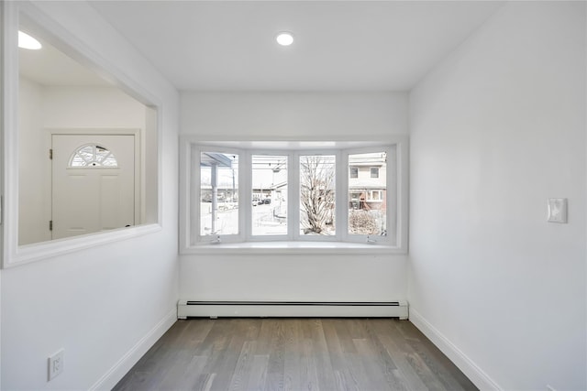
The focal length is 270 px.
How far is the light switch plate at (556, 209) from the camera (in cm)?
128.2
